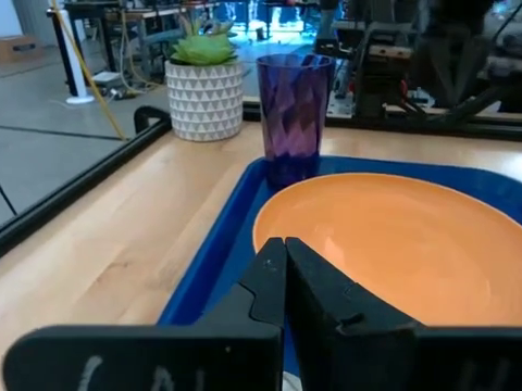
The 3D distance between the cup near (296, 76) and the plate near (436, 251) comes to 9 inches.
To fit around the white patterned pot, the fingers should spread 5 inches.
